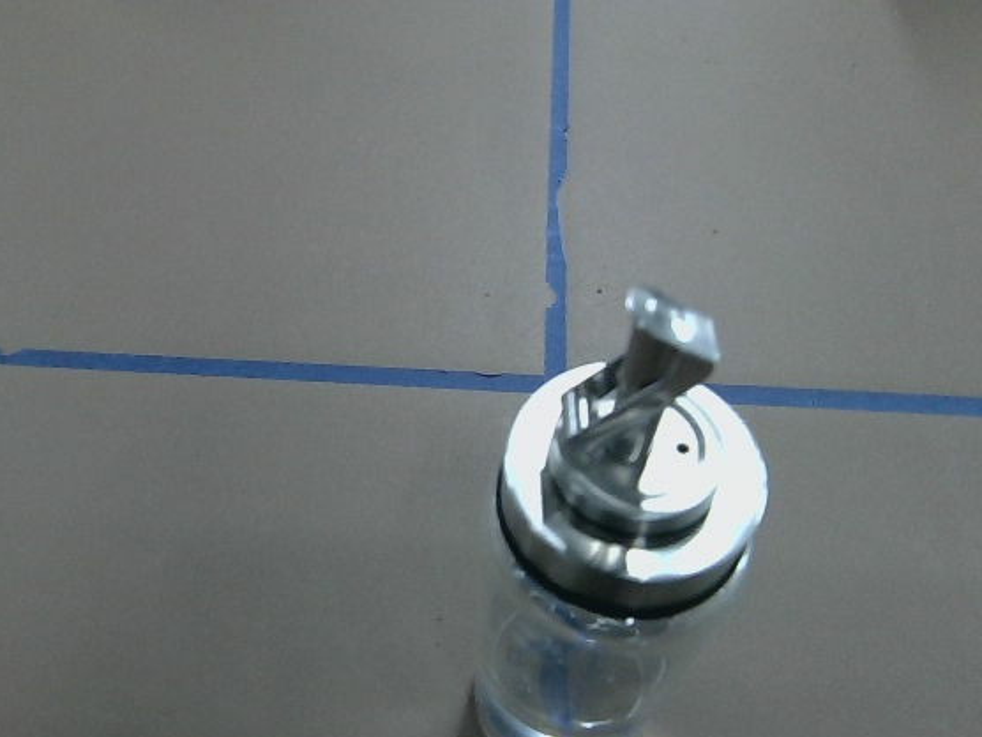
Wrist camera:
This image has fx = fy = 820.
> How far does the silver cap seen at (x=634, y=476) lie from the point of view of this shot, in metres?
approximately 0.150 m
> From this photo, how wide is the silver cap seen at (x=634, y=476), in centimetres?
approximately 5.0 cm
